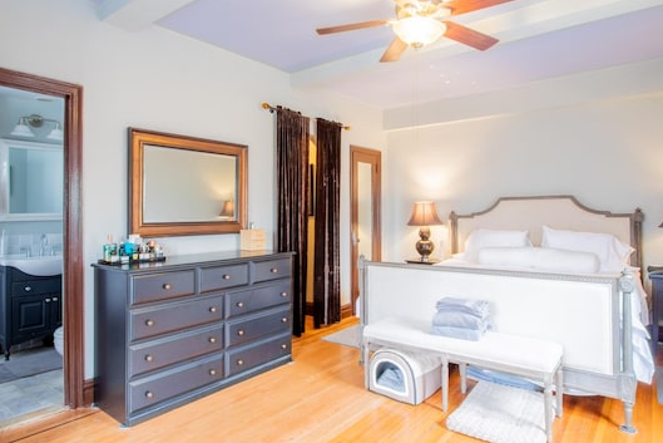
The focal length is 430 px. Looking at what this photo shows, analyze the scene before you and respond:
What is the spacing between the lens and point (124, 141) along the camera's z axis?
10.3ft

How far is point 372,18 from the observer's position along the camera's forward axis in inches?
124

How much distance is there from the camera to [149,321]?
2.74 m

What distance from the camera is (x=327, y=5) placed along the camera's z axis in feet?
9.70

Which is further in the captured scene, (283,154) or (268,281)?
(283,154)

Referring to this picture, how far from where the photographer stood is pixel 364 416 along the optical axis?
280 centimetres

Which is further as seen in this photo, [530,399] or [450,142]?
[450,142]

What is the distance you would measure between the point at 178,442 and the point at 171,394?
0.44 metres

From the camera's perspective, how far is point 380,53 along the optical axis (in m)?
3.71

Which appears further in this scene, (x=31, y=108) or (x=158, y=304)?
(x=31, y=108)

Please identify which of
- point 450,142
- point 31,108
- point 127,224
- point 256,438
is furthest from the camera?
point 450,142

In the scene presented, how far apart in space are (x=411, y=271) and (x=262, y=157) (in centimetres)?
181

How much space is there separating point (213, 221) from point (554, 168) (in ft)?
12.1

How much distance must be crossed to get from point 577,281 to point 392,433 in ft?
4.75

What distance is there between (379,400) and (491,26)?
275cm

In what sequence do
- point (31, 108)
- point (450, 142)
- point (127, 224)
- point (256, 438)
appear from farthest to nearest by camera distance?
point (450, 142) → point (31, 108) → point (127, 224) → point (256, 438)

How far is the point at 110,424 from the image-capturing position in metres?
2.70

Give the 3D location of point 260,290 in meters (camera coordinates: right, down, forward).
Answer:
(-0.57, 0.54, 3.47)

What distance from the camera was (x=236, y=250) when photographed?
3.89m

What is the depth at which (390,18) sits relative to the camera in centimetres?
314

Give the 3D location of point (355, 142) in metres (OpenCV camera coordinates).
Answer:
(0.30, -1.00, 5.44)

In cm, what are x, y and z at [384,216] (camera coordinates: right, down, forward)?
(72, -7, 596)

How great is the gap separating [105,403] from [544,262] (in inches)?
144
